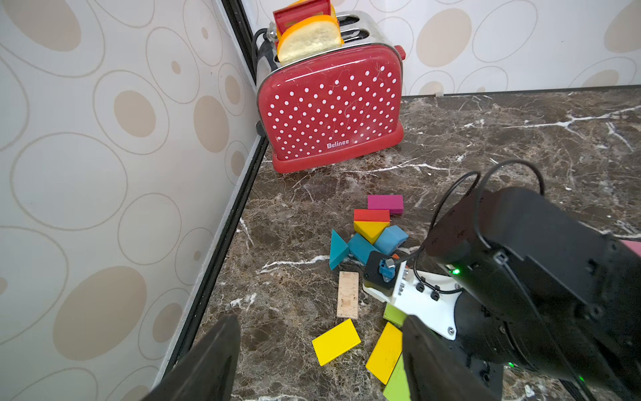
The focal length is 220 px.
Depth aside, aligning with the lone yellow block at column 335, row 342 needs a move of 0.024 m to the right and 0.205 m down.
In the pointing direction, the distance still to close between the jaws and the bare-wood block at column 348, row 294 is 0.170 m.
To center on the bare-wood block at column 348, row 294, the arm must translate right.
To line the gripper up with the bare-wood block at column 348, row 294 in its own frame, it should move 0.045 m to the right and 0.174 m down.
